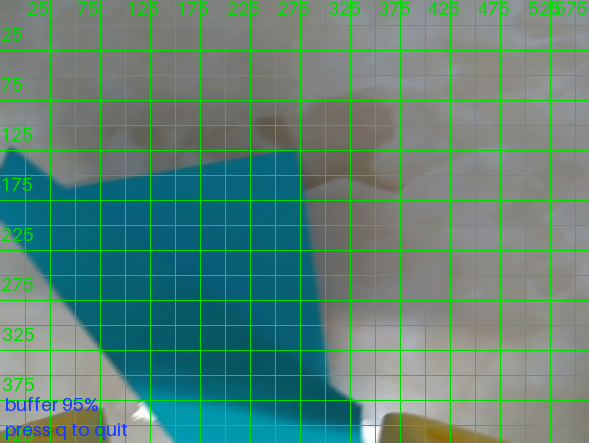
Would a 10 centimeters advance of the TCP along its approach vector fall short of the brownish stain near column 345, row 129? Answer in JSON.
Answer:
{"answer": false}
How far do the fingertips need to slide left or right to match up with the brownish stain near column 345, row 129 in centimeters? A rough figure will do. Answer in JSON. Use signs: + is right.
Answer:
{"right_cm": 3}
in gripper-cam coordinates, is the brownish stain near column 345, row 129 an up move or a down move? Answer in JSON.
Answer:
{"answer": "up"}
